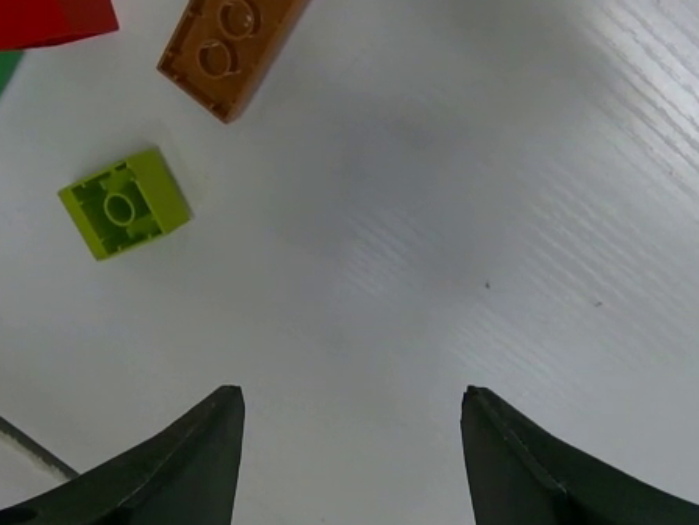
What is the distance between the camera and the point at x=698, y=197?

20.5 cm

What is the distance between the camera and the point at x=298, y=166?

23.7 cm

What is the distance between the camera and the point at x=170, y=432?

10.9 cm

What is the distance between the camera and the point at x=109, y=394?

30.8 cm

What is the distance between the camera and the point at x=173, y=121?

24.4 cm

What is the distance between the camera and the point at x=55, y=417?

32.5 cm

